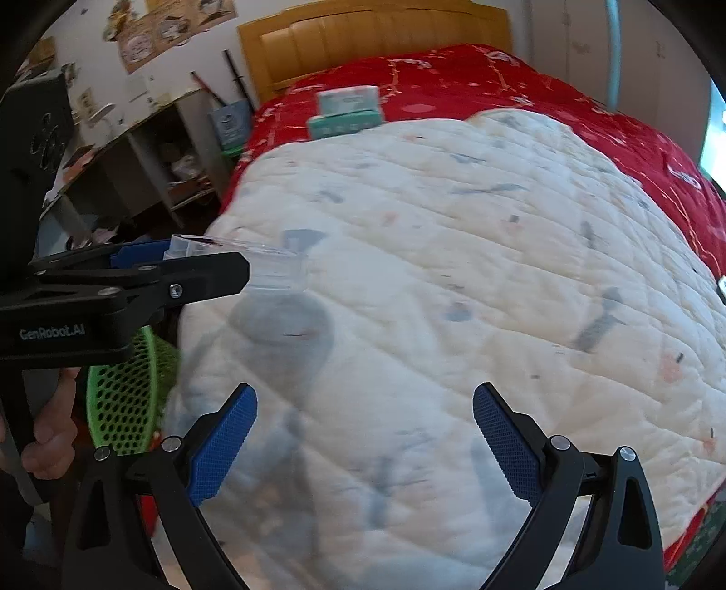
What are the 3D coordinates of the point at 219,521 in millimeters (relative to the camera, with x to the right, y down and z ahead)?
(-95, 141, 127)

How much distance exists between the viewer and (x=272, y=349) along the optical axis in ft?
0.609

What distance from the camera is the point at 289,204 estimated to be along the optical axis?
0.303 m

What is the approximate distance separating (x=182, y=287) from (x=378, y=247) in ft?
0.615

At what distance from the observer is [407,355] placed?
0.179 metres

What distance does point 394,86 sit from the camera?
853 mm

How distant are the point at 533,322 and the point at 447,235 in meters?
0.118

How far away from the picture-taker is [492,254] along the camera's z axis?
22.9 cm

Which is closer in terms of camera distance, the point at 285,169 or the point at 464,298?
the point at 464,298

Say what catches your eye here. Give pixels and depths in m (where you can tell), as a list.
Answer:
- green perforated basket (122,386)
- tub (277,268)
- cream quilt (454,272): 0.223 m

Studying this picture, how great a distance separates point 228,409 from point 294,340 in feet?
0.329

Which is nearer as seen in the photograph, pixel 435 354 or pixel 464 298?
pixel 435 354

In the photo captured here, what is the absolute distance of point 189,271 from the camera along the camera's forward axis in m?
0.091

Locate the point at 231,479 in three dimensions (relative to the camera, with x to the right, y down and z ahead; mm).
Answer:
(-85, 111, 143)

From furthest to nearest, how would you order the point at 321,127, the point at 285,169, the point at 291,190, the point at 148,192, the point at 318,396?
the point at 148,192
the point at 321,127
the point at 285,169
the point at 291,190
the point at 318,396

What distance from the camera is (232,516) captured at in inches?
5.08

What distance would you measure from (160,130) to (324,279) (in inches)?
70.67

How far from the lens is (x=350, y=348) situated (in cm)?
18.1
